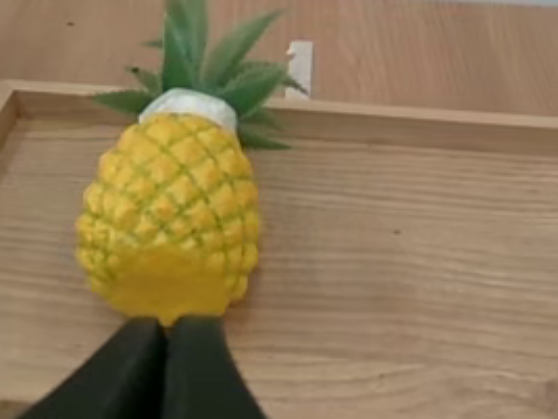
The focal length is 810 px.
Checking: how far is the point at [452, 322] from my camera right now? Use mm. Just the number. 277
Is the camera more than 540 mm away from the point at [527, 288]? No.
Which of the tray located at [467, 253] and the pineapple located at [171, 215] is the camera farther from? tray
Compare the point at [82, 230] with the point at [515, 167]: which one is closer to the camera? point at [82, 230]
